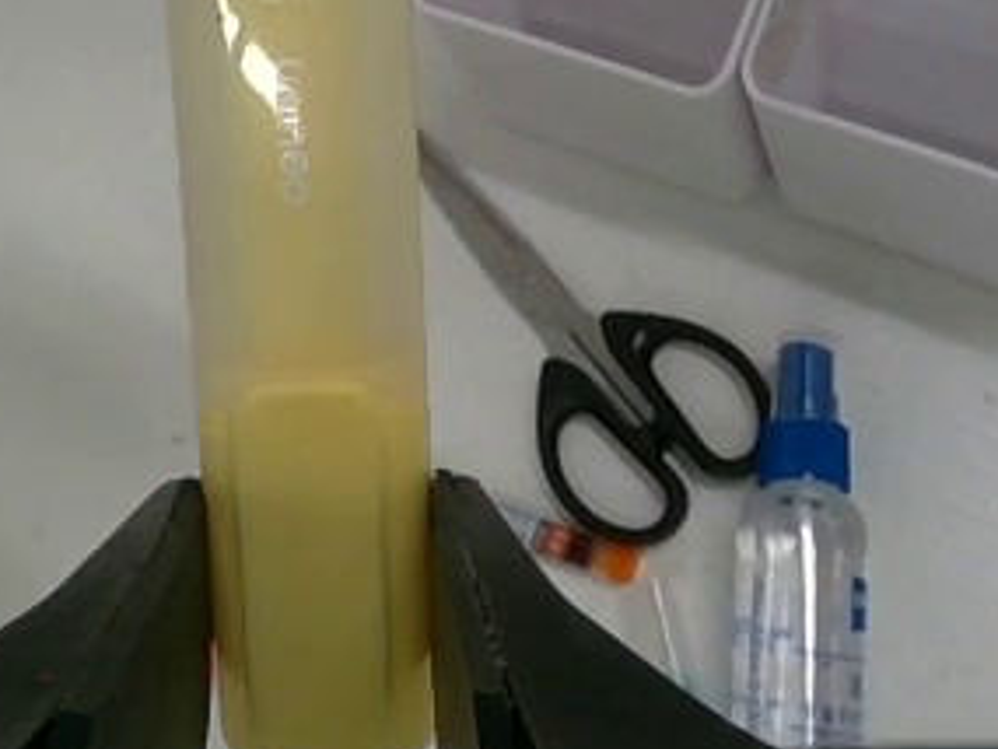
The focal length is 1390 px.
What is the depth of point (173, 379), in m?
0.45
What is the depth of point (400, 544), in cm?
13.8
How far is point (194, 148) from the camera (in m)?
0.14
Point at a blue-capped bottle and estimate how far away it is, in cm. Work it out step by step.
Location: (800, 551)
Edges: (736, 544), (865, 548)
Size in the image = √((865 - 736)² + (548 - 544)²) = 129 px
Real size ≈ 3.1 cm
Depth = focal length · real size / size in the image = 1390 · 3.1 / 129 = 33.4 cm
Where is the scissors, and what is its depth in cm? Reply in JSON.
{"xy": [597, 379], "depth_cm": 39.3}
